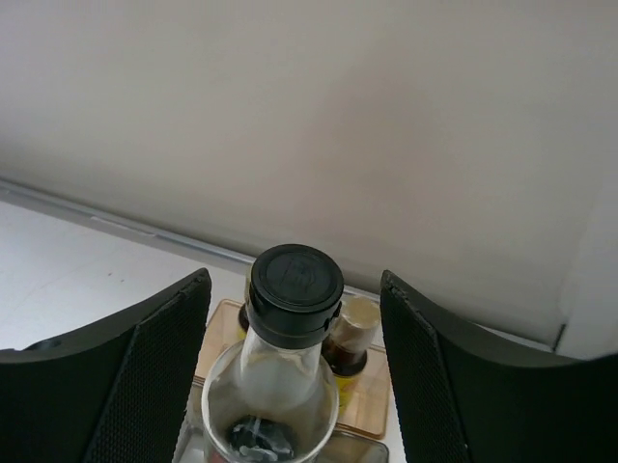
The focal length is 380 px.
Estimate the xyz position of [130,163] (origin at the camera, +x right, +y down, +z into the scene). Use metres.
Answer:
(-0.225, -0.093, 0.474)

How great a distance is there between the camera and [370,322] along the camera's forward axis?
24.0 centimetres

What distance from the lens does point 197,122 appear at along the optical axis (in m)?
0.421

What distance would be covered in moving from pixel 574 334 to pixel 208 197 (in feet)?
1.563

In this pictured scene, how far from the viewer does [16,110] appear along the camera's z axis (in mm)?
463

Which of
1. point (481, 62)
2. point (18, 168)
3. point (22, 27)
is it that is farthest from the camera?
point (18, 168)

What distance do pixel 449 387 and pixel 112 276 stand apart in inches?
16.88

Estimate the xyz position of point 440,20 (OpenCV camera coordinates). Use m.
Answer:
(0.113, -0.185, 0.320)

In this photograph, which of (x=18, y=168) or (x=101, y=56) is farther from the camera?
(x=18, y=168)

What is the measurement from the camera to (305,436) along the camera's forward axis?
0.167 metres

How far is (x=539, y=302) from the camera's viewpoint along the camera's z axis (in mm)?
461

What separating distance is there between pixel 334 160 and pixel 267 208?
108 millimetres

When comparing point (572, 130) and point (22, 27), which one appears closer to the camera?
point (572, 130)

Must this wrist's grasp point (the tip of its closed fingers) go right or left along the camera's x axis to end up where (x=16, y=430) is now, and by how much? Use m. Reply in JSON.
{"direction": "left", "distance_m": 0.037}

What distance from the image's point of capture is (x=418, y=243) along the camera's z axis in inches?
17.81

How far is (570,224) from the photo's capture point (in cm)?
39.7

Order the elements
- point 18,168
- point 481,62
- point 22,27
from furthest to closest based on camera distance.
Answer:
point 18,168, point 22,27, point 481,62

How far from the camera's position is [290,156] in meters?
0.422

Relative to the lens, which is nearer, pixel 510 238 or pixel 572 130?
pixel 572 130

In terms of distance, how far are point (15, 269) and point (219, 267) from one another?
0.714 feet

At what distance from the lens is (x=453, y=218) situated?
1.388 feet

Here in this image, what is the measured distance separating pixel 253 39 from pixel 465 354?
36.7 centimetres

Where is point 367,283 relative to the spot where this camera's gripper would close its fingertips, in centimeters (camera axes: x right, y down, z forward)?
(8.4, 4.5, 35.7)

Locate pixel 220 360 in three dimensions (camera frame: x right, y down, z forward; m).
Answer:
(-0.042, 0.059, 0.180)

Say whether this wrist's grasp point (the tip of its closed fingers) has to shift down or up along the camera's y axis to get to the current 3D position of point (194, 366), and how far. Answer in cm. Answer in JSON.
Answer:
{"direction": "down", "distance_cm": 2.8}

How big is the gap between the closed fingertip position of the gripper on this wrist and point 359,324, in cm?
10.3

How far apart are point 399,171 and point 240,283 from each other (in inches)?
8.68
